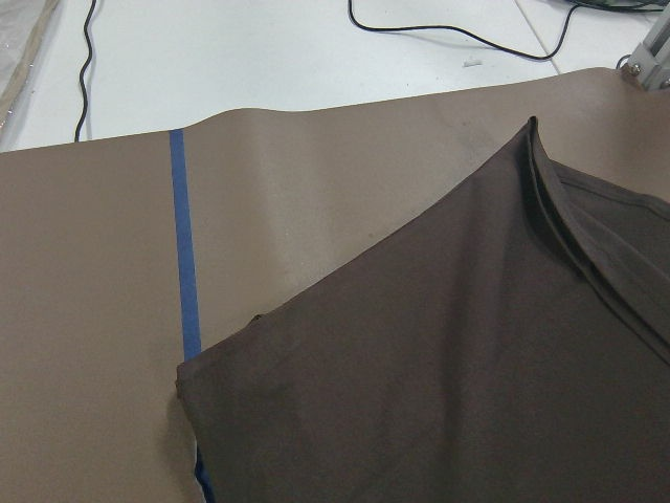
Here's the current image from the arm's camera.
1. distance from camera to pixel (336,60)?
21.8 inches.
2. Estimate how far from the lens pixel (230,324) is.
11.5 inches.
3. Which object, pixel (462,440) or pixel (433,255), has more distance to the camera?
Pixel (433,255).
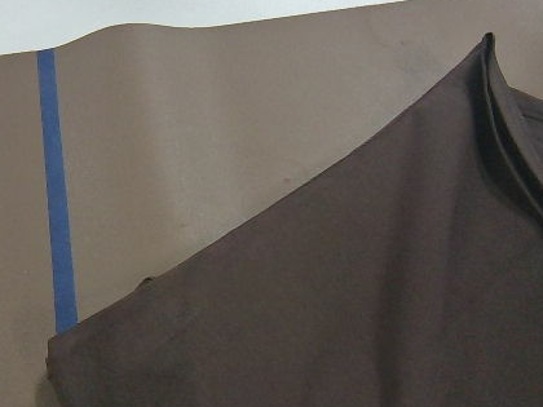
4. distance from camera to pixel (104,312)?
10.9 inches.
5. Estimate how far from the lens pixel (95,380) is.
10.2 inches.
6. Which object, pixel (128,140) or pixel (146,14), has more distance to the camera?
Pixel (146,14).
